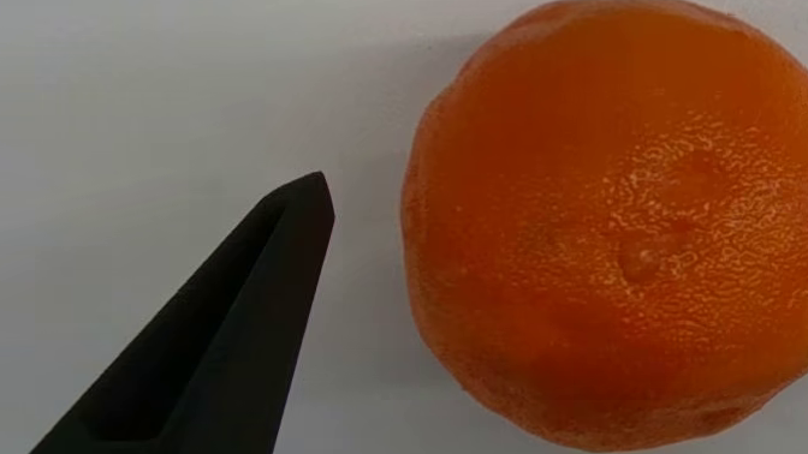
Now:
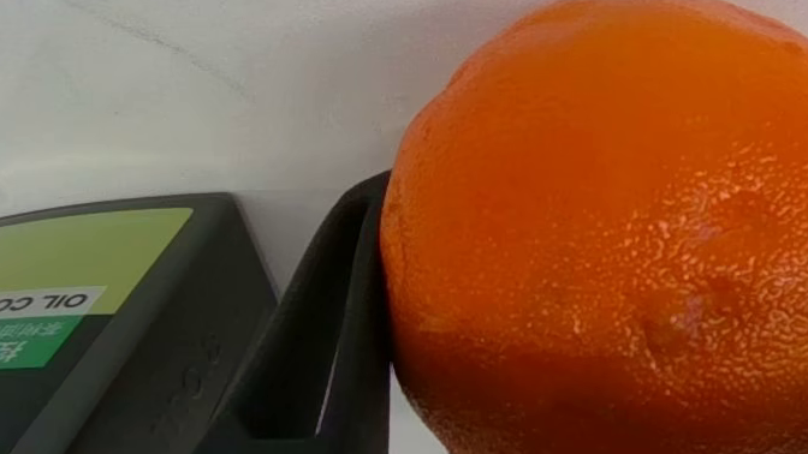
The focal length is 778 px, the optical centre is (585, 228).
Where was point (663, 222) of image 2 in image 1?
moved
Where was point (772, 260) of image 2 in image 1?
moved
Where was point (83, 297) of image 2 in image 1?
out of view
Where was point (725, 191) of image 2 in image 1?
moved
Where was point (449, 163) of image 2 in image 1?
moved
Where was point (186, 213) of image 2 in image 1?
out of view
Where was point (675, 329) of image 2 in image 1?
moved
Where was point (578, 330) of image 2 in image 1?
moved
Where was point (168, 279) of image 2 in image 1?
out of view
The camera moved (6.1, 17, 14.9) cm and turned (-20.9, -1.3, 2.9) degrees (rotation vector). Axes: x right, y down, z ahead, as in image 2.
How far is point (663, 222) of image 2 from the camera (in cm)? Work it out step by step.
Same point in image 1: it moved, so can't triangulate
Depth by eye ~ 8.0 cm
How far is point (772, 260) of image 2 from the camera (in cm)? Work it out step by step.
Same point in image 1: it moved, so can't triangulate
Depth by eye ~ 8.1 cm
